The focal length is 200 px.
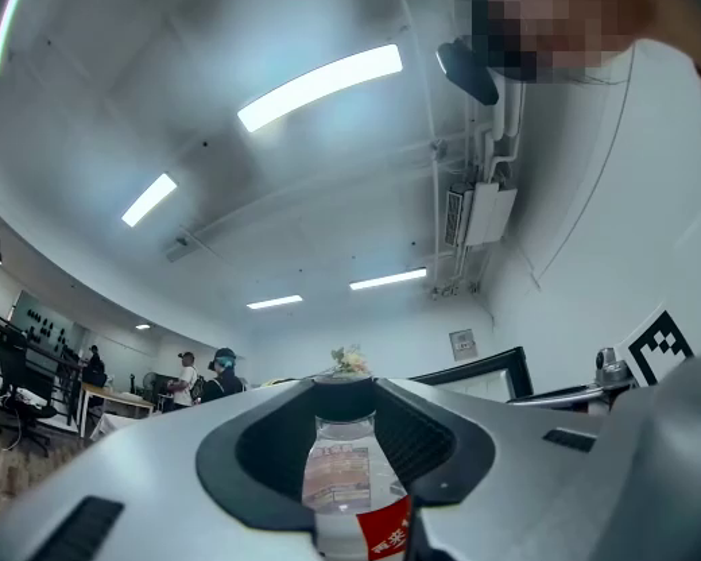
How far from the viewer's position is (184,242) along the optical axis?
225.5cm

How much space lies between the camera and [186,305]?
3.558 metres

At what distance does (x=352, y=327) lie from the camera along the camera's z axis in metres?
4.498

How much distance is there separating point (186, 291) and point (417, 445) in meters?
4.963

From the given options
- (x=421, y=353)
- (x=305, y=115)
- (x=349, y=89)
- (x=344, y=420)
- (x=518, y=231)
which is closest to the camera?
(x=344, y=420)

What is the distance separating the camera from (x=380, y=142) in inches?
81.06

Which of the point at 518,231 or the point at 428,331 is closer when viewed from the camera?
the point at 518,231

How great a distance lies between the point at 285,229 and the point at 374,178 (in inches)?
61.52

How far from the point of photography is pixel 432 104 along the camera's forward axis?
1660 millimetres

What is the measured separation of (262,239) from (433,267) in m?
3.148

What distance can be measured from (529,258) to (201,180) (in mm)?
4543

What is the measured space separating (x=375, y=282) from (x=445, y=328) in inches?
78.18

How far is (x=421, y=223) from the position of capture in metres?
3.071

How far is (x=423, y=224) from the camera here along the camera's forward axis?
3.102 meters

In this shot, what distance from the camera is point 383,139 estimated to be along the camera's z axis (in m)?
2.029

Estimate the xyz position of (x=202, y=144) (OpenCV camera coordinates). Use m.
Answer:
(-1.796, -1.651, 1.875)

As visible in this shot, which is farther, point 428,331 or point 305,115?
point 428,331

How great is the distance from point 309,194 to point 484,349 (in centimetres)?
426.6

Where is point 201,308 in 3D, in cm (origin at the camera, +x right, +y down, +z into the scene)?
(-331.9, 62.1, 392.8)

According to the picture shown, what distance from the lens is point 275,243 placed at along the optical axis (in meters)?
3.285

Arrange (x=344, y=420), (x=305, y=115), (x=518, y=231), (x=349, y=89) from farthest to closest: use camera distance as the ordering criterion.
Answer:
(x=518, y=231), (x=305, y=115), (x=349, y=89), (x=344, y=420)

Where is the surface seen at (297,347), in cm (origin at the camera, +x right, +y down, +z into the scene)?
(-124.7, 156.9, 455.9)

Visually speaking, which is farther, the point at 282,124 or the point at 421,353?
the point at 421,353
